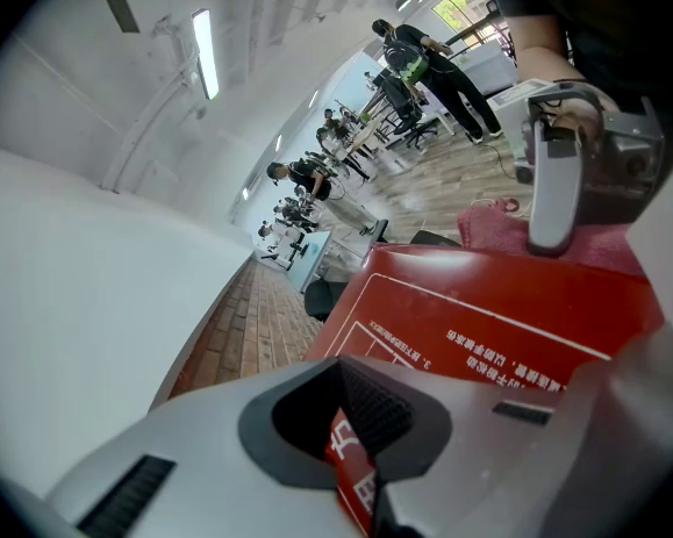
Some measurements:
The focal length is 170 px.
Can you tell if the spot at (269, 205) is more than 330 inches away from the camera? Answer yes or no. no
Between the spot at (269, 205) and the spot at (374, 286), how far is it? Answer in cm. 385.9 centimetres
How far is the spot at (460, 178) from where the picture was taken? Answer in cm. 159.0 centimetres
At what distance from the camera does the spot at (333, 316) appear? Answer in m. 0.176 metres
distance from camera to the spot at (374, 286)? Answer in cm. 14.9 centimetres
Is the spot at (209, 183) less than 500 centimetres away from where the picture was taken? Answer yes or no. yes
